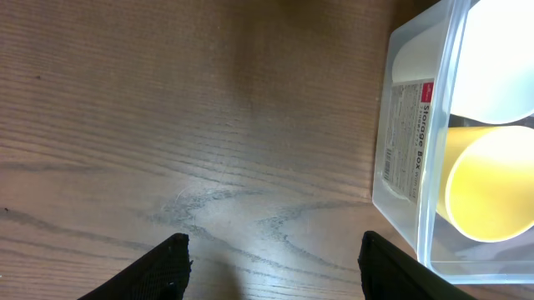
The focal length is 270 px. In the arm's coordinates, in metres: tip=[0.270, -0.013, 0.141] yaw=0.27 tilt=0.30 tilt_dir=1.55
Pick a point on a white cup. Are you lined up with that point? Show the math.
White cup: pixel (494, 86)
Going straight down, the gripper lands at: (253, 159)
Offset right in the picture ~ 0.149 m
Offset up in the picture ~ 0.062 m
Picture right, in the arm's axes = (cos(yaw), sin(yaw)) = (cos(0.27), sin(0.27)) = (0.964, 0.267)
Picture up, in the arm's axes = (-sin(yaw), cos(yaw)) = (-0.267, 0.964)
Move = offset right * picture right + offset up * picture up = 0.149 * (0.964, 0.267) + 0.062 * (-0.267, 0.964) = (0.127, 0.100) m
Target = tip + move = (0.270, -0.013) + (0.127, 0.100) = (0.397, 0.087) m
Distance to move = sqrt(0.127**2 + 0.100**2) = 0.162 m
Lined up (within 0.02 m)? 0.162 >= 0.02, so no
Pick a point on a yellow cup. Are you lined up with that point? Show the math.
Yellow cup: pixel (486, 188)
Going straight down, the gripper lands at: (253, 159)
Offset right in the picture ~ 0.171 m
Offset up in the picture ~ -0.012 m
Picture right, in the arm's axes = (cos(yaw), sin(yaw)) = (cos(0.27), sin(0.27)) = (0.964, 0.267)
Picture up, in the arm's axes = (-sin(yaw), cos(yaw)) = (-0.267, 0.964)
Move = offset right * picture right + offset up * picture up = 0.171 * (0.964, 0.267) + (-0.012) * (-0.267, 0.964) = (0.168, 0.034) m
Target = tip + move = (0.270, -0.013) + (0.168, 0.034) = (0.438, 0.021) m
Distance to move = sqrt(0.168**2 + 0.034**2) = 0.171 m
Lined up (within 0.02 m)? 0.171 >= 0.02, so no
